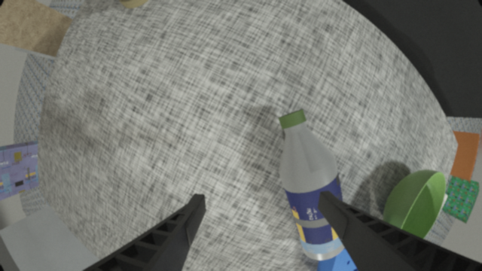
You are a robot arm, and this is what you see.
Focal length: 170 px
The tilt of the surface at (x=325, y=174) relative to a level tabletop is 14 deg.
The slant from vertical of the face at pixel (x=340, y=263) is 90 deg.
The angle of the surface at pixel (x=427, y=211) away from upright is 13 deg.
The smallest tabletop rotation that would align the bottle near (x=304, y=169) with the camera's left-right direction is 69 deg.
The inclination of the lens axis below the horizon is 85 deg.
